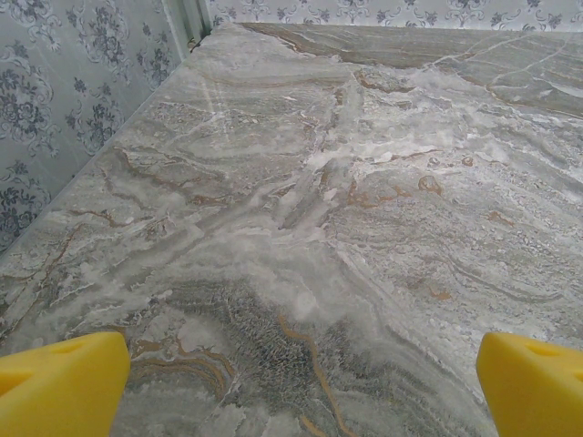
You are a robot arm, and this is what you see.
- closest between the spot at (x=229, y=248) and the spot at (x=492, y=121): spot at (x=229, y=248)
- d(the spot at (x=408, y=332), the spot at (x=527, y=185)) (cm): 12
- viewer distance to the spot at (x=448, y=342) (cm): 16
